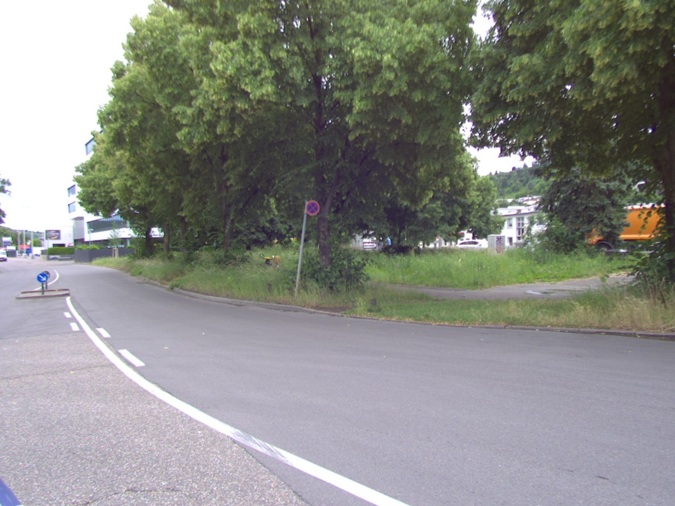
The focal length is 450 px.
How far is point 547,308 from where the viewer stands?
10852 millimetres

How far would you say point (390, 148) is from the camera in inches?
479

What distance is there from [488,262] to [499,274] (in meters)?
1.20

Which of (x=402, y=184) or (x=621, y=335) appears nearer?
(x=621, y=335)

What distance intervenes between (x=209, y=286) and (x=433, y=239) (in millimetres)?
14524

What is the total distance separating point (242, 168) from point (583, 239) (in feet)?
61.8

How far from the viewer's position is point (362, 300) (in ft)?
44.3

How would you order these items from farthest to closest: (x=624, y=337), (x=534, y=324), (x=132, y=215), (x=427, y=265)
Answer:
(x=132, y=215) → (x=427, y=265) → (x=534, y=324) → (x=624, y=337)

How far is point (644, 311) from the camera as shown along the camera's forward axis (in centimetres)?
847

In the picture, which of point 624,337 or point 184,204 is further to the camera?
point 184,204

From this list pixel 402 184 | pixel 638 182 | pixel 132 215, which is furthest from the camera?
pixel 132 215

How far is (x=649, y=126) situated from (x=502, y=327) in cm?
522

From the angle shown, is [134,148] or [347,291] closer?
[347,291]

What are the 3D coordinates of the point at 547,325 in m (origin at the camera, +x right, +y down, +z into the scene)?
(4.11, 1.38, 8.85)

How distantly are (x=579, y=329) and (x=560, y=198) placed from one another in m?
18.7

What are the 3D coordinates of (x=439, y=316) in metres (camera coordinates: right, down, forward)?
(2.34, 1.40, 10.33)

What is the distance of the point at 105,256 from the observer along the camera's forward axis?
6211 centimetres

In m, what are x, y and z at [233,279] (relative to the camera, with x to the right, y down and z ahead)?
(-4.04, 0.99, 17.47)

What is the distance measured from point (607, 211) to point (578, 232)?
166 cm

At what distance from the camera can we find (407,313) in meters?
11.1

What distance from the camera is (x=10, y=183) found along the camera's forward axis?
5278cm

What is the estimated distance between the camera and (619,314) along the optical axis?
8574 mm

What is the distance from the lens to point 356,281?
14365mm
